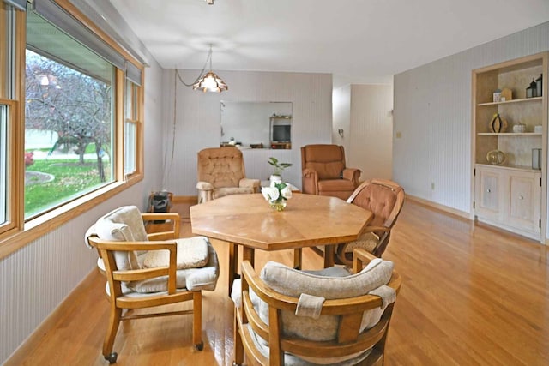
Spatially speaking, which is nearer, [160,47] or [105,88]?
[105,88]

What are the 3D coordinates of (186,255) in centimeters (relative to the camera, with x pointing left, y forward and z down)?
(50, 220, 41)

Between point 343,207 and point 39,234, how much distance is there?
6.18 feet

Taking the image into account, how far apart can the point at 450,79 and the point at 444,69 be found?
0.72 feet

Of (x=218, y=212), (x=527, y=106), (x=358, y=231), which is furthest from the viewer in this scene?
(x=527, y=106)

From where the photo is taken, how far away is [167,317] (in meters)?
2.43

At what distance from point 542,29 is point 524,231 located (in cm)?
227

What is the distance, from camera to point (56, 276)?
7.86 ft

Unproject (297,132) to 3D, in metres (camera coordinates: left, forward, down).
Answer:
(-0.43, 7.32, -0.97)

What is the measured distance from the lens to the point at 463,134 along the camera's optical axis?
18.1 feet

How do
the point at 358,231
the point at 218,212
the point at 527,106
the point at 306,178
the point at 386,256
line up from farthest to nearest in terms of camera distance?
the point at 306,178 > the point at 527,106 > the point at 386,256 > the point at 218,212 > the point at 358,231

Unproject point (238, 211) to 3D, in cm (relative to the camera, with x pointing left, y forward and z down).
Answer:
(23, 252, 19)

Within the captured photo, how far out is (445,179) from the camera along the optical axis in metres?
5.95

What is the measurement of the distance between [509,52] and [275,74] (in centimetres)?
380

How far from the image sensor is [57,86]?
259 cm

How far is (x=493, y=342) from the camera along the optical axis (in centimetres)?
214

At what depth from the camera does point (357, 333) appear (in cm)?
121

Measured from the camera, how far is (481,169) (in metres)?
5.17

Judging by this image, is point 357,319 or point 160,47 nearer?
point 357,319

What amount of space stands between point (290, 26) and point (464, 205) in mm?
3544

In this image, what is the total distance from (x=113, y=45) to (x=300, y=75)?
14.0ft

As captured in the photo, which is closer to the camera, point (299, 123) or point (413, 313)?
point (413, 313)

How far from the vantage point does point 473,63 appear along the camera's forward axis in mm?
5250
